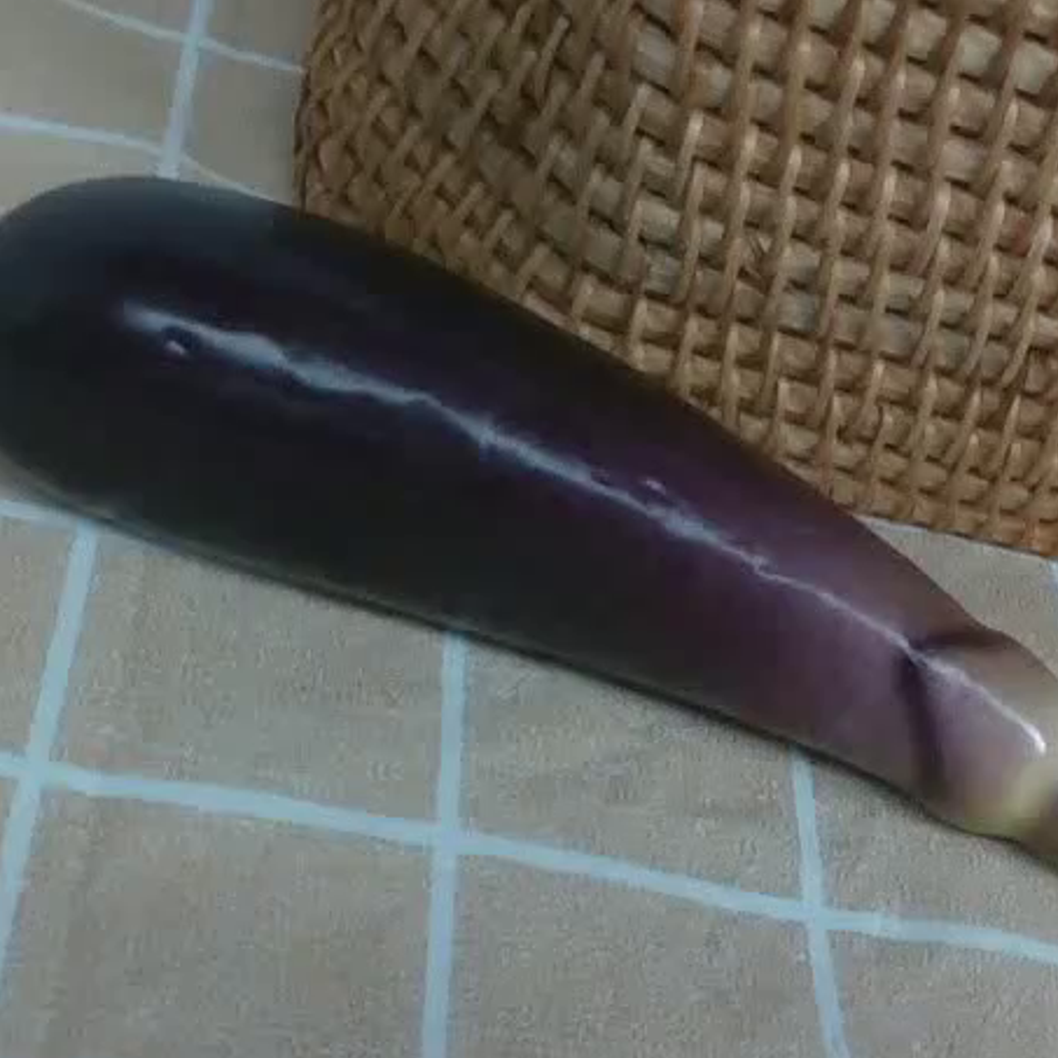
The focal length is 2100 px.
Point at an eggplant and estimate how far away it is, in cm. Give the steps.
Pixel: (498, 493)
Edges: (531, 654), (635, 371)
Apparent size = √((635 − 531)² + (654 − 371)²) = 302 px
True size ≈ 3.8 cm
Depth = focal length × true size ÷ apparent size = 2100 × 3.8 ÷ 302 = 26.4 cm
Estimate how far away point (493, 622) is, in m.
0.266
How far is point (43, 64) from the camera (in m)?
0.342
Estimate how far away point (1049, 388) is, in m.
0.297
